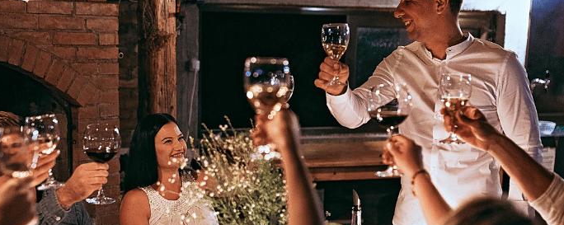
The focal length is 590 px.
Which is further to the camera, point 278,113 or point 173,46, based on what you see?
point 173,46

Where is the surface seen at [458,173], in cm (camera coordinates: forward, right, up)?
(244, 71, -25)

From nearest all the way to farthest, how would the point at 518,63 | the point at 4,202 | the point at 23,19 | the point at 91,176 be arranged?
the point at 4,202, the point at 91,176, the point at 518,63, the point at 23,19

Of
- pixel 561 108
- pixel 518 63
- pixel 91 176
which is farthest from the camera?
pixel 561 108

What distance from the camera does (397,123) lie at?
6.14 ft

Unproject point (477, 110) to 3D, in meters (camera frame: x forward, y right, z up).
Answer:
(1.57, 0.51, 0.01)

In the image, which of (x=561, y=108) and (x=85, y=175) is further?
(x=561, y=108)

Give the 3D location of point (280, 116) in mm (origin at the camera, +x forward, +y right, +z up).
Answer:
(1091, -3, -8)

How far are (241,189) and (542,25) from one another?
475 cm

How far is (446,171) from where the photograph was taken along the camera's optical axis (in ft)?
8.10

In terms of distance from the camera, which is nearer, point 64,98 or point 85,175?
point 85,175

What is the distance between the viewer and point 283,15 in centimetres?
480

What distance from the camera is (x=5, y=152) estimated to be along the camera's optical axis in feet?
4.21

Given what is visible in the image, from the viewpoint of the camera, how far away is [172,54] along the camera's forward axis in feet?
12.2

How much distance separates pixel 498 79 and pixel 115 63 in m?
2.25

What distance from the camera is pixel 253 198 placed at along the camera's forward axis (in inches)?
64.1

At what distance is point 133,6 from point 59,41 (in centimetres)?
91

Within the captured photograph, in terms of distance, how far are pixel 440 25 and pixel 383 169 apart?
209cm

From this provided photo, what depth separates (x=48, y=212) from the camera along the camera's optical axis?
6.56ft

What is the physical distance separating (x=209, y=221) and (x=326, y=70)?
844 mm

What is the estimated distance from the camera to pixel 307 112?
16.5 ft

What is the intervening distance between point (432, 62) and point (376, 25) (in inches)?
100

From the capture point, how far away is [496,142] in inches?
58.5
